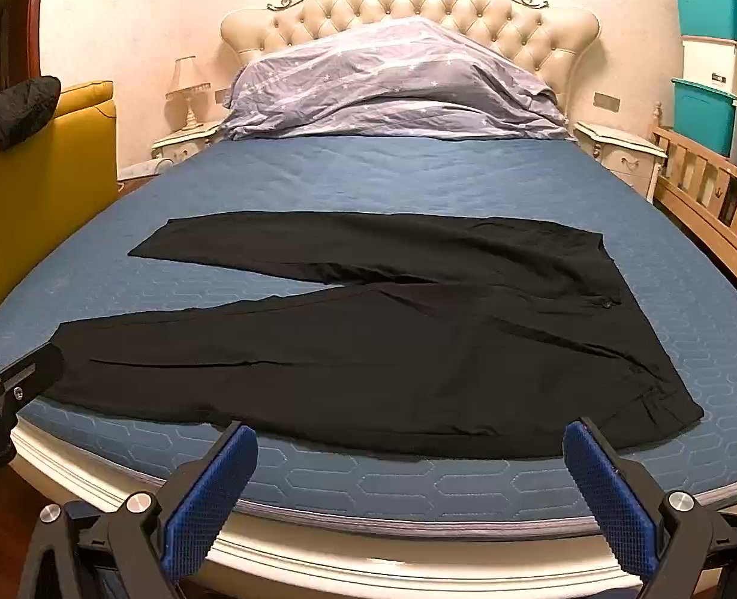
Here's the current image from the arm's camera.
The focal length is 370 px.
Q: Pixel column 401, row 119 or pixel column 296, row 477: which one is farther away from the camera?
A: pixel column 401, row 119
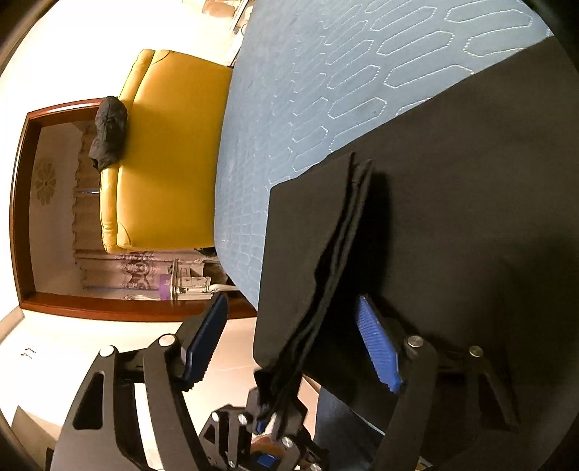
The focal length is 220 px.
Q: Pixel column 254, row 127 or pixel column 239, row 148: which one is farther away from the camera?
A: pixel column 239, row 148
